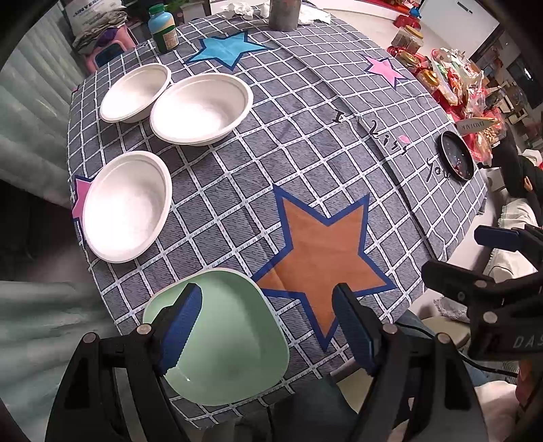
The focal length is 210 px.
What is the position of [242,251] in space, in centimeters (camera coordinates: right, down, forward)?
(-2.6, 2.3, 22.4)

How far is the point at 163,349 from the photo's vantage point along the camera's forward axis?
2.56 inches

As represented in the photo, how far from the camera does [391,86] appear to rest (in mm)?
290

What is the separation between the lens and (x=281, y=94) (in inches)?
10.48

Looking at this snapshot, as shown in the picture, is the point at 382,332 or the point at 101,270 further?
the point at 101,270

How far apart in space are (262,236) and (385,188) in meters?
0.180

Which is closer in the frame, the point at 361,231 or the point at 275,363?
the point at 275,363

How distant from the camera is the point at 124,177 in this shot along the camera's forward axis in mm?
211

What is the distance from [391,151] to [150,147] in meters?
0.356

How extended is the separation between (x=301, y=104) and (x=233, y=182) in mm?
160

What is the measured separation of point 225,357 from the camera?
0.630 feet

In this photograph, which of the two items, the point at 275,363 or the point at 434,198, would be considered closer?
the point at 275,363

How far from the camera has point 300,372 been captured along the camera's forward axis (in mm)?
199

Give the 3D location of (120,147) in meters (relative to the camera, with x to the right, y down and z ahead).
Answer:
(-0.224, -0.126, 0.242)

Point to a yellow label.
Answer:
[171,39]

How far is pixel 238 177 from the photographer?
23.8 cm

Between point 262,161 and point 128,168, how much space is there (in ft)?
0.550

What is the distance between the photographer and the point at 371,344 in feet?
0.204
